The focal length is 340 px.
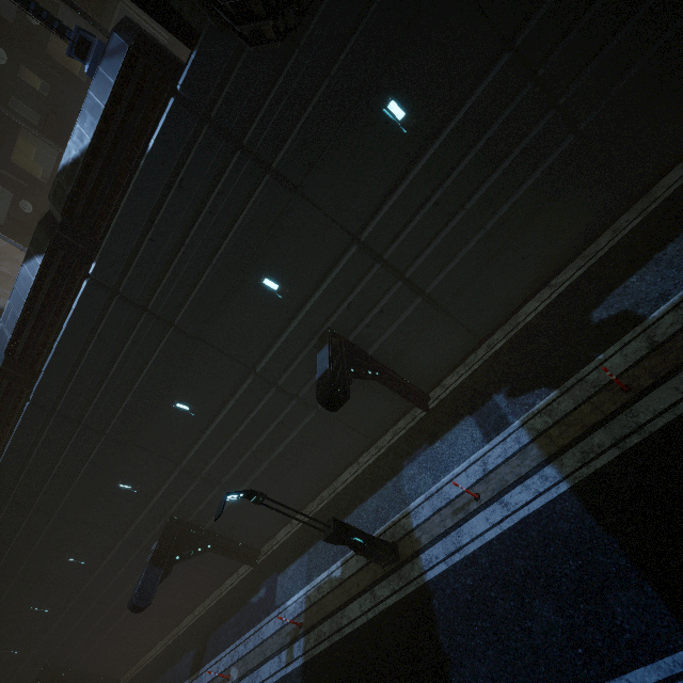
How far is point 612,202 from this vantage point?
1042cm

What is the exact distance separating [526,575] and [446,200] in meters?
9.55

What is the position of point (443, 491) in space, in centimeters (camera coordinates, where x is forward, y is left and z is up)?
(1022, -305, -449)

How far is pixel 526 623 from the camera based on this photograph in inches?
267

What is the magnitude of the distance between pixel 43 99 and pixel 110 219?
12319 mm

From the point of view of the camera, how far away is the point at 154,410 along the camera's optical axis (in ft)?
43.7

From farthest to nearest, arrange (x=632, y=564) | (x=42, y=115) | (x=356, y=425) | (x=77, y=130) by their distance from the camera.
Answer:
1. (x=42, y=115)
2. (x=356, y=425)
3. (x=77, y=130)
4. (x=632, y=564)

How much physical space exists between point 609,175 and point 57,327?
18392mm

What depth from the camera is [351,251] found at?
10617mm

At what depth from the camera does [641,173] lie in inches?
397

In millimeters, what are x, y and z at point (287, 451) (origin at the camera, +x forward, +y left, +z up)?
(14367, 2267, -4647)

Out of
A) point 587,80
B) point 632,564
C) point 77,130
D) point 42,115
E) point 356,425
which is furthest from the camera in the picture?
point 42,115

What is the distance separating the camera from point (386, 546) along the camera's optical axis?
10.1m

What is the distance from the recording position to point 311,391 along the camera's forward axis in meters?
13.0

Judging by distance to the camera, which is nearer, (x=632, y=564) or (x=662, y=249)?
(x=632, y=564)

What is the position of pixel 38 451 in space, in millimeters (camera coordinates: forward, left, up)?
(13781, 12209, -4457)

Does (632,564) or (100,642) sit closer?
(632,564)

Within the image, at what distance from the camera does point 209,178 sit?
9461 millimetres

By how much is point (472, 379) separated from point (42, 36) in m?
25.2

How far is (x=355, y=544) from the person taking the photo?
1008 cm

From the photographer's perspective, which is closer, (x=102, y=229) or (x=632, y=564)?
(x=632, y=564)

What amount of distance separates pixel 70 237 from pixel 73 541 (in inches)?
604

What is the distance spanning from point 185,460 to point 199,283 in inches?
315
